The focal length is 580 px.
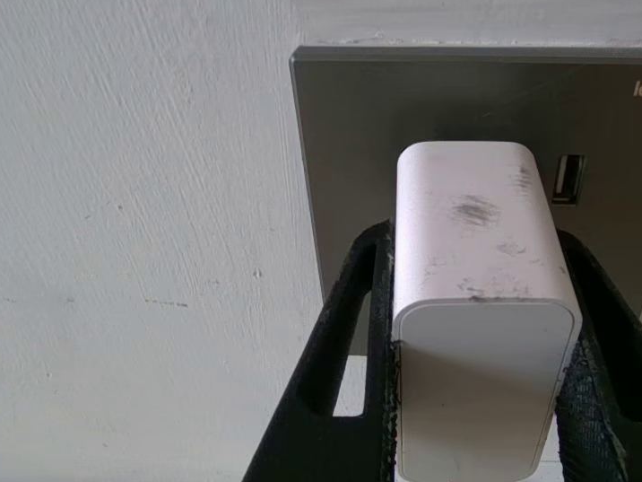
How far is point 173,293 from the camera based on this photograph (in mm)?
197

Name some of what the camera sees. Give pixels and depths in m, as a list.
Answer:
- white adapter (471, 232): 0.101 m
- dark grey wall socket (633, 153): 0.127 m

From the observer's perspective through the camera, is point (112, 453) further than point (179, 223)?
Yes

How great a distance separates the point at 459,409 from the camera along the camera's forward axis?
0.345 ft

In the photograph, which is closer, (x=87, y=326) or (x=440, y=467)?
(x=440, y=467)

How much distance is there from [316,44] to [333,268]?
58mm

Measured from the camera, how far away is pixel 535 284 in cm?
8.9

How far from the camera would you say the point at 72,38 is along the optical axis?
0.493 feet

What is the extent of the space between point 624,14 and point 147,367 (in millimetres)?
191

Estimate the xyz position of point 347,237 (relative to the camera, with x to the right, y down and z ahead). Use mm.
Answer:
(8, -1, 155)

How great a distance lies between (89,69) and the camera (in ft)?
0.507

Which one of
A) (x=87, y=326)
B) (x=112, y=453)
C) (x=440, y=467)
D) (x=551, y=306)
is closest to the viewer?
(x=551, y=306)

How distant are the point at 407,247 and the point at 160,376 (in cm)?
15.3

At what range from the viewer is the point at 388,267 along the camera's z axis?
113 millimetres

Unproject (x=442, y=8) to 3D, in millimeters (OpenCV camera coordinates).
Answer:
(27, -50, 126)

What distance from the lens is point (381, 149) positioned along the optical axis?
13.8cm

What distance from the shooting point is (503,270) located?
9.3 centimetres
